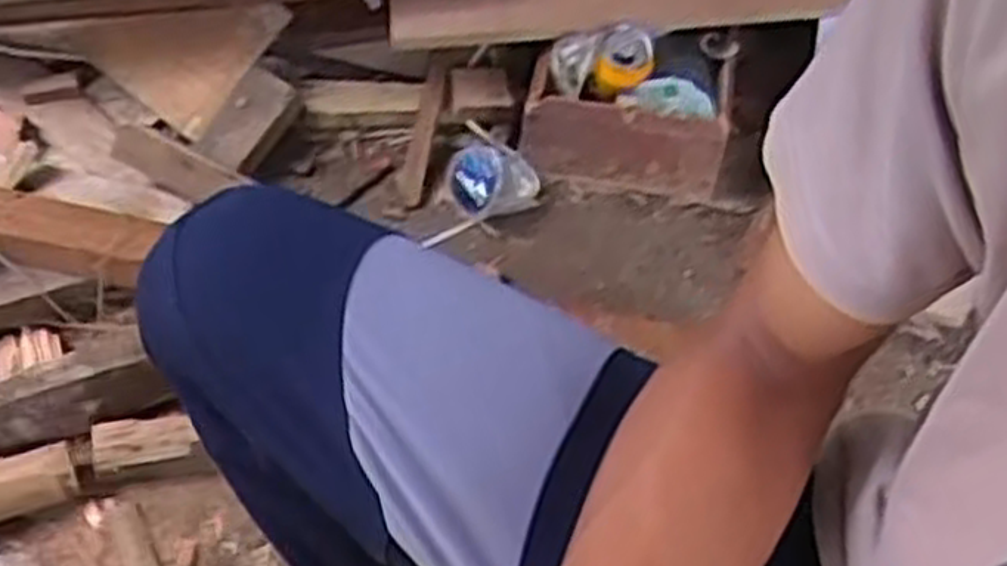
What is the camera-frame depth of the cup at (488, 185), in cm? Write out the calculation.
Opposite edges: (446, 181), (540, 181)
Real span across the view ≈ 9.7 cm
Span in pixels = 540 − 446 = 94 px
Focal length ≈ 1110 px
Distance from the camera = focal length × real span ÷ span in pixels = 1110 × 9.7 ÷ 94 = 114.5 cm
